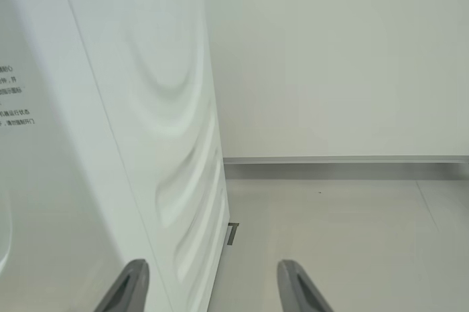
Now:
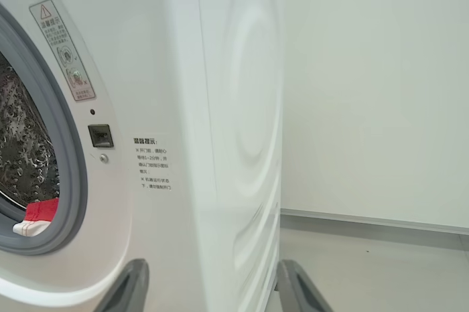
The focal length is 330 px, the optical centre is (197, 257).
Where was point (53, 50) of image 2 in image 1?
out of view
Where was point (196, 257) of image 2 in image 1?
[96, 213]
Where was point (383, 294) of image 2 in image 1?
[337, 235]
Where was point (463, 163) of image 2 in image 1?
[408, 84]
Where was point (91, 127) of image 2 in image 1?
out of view
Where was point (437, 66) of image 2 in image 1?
out of view
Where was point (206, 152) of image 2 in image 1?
[79, 70]
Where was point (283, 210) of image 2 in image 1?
[228, 158]
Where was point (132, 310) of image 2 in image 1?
on the gripper
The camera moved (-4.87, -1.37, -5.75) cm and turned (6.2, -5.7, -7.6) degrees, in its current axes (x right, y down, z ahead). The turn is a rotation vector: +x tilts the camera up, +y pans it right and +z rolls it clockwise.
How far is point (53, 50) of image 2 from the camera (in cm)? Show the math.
Match in image 1: out of view, so can't triangulate
Estimated depth ~ 28.0 cm
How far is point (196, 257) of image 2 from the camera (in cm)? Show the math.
Match in image 1: (96, 213)
Lens distortion: small
Without the rotation = (96, 213) rotated by (-6.2, 5.7, 7.6) degrees = (136, 239)
Disparity in x = 136 - 196 = -60 px
Pixels from centre = 136 - 197 = -61 px
Depth = (focal length * move right - pixels from centre * move ahead) / disparity = (330 * (-4.87) - (-61) * (-5.75)) / (-60) = (-1607.1 - 350.75) / (-60) = -1957.85 / (-60) = 32.6 cm
